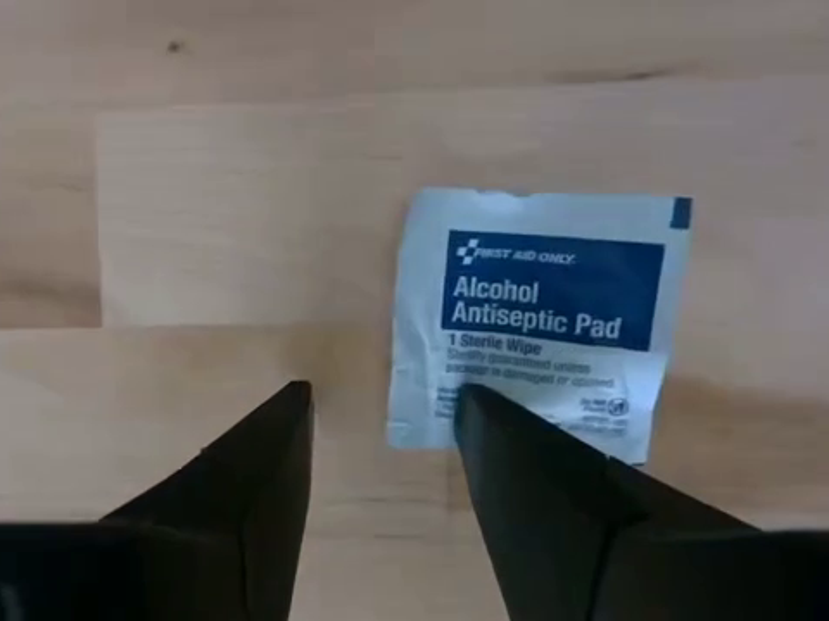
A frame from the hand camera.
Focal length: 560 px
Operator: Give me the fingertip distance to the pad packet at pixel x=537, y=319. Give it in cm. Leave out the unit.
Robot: 3.1
